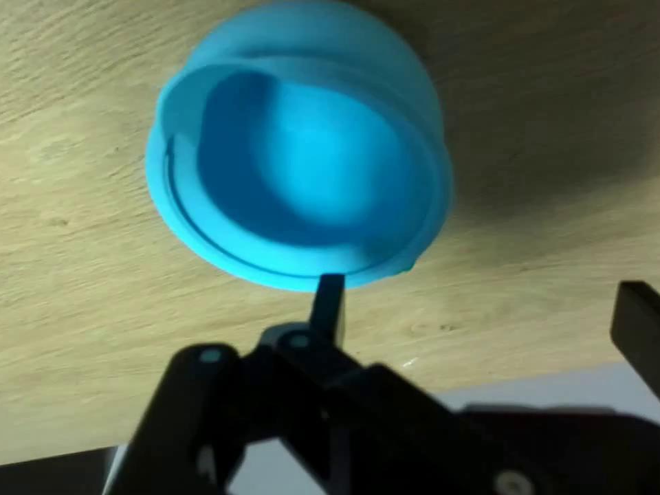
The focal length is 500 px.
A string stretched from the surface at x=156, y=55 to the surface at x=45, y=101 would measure 60 mm.
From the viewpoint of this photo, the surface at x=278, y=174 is 207 mm away.
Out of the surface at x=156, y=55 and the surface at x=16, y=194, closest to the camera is the surface at x=156, y=55.
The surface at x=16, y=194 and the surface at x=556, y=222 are 290 mm apart.
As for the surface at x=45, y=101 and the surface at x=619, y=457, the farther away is the surface at x=45, y=101.
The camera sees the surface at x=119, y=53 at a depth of 217 mm.
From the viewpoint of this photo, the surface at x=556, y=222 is 272 mm away.
